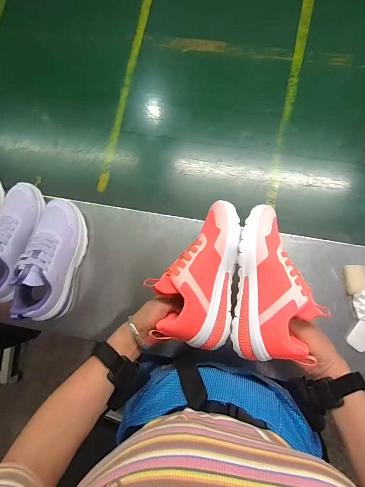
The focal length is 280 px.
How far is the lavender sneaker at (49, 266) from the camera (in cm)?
51.7
